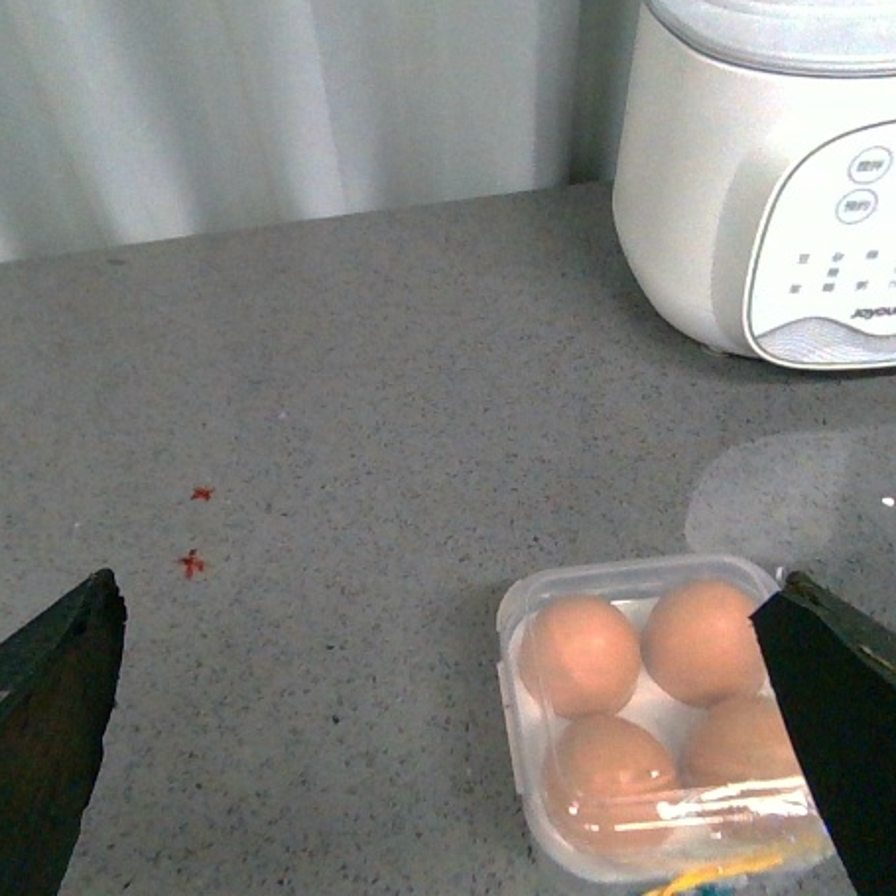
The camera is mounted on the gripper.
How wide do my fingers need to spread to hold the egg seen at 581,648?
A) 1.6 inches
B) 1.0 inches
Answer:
A
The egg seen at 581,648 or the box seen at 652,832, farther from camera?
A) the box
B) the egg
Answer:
B
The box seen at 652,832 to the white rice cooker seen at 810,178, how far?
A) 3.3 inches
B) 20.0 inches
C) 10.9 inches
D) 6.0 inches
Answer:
C
